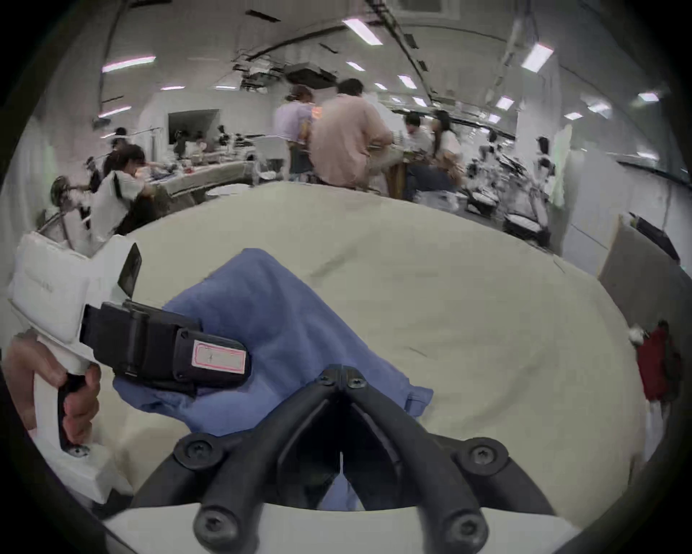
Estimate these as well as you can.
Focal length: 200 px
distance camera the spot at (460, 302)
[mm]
It's 324 mm away.
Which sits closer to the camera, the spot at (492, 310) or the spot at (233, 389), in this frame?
The spot at (233, 389).
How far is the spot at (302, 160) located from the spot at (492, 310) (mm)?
Just about 1722 mm.
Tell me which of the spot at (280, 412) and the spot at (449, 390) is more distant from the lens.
Looks like the spot at (449, 390).
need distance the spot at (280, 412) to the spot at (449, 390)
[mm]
Roughly 208 mm.
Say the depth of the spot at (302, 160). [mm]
Around 1526 mm.
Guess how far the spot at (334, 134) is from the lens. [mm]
Approximately 1116 mm.
